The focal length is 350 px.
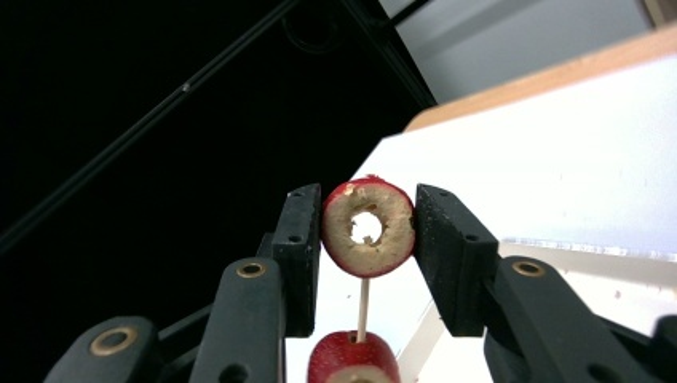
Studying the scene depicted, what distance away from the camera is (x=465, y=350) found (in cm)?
21.6

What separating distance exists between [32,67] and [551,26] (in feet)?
5.365

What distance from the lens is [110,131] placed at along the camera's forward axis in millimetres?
964

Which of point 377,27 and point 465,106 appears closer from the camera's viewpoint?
point 465,106

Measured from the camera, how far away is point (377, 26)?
1.247 m

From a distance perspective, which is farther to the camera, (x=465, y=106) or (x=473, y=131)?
(x=465, y=106)

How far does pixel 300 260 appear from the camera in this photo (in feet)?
0.228

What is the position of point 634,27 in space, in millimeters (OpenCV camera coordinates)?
(965, -531, 1122)

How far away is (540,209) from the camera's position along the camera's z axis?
0.260m

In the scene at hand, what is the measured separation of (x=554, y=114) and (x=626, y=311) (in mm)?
221

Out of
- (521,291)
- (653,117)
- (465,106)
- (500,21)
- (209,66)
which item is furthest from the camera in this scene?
(500,21)

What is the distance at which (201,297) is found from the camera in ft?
3.525

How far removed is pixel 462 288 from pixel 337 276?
1.103 ft

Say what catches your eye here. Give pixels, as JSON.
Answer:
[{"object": "ring-shaped fruit slice", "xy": [368, 225]}]

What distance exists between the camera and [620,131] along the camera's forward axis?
26.1 cm

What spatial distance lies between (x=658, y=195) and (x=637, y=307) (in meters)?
0.079

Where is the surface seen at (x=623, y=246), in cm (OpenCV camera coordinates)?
(16.3, 3.2, 19.7)

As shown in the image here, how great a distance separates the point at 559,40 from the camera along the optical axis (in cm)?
127.3
